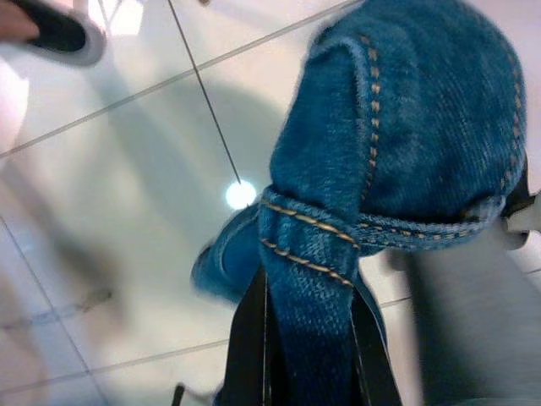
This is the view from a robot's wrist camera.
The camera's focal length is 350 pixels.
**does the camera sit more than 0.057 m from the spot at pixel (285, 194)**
yes

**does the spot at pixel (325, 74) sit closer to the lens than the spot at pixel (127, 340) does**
yes

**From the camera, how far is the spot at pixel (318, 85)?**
about 0.080 m

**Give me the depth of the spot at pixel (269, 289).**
about 0.074 m

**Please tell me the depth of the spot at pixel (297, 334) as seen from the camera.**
about 0.068 m

